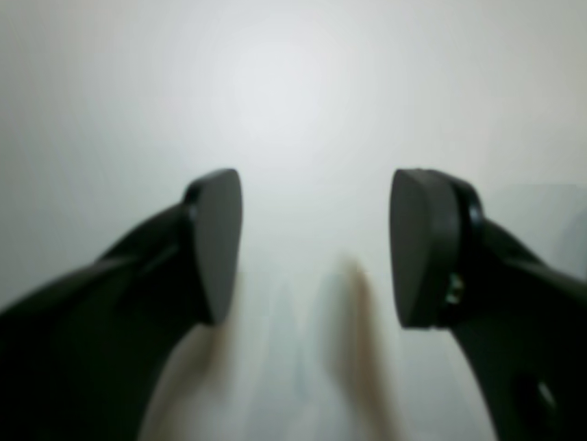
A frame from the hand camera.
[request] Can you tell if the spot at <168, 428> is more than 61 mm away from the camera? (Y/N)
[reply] Y
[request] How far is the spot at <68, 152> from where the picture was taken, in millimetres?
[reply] 162 mm
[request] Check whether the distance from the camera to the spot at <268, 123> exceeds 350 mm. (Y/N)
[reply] N
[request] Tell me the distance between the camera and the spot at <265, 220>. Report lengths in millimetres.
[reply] 164 mm
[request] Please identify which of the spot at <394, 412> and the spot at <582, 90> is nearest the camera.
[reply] the spot at <394, 412>
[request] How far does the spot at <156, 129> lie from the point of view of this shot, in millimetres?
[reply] 166 mm
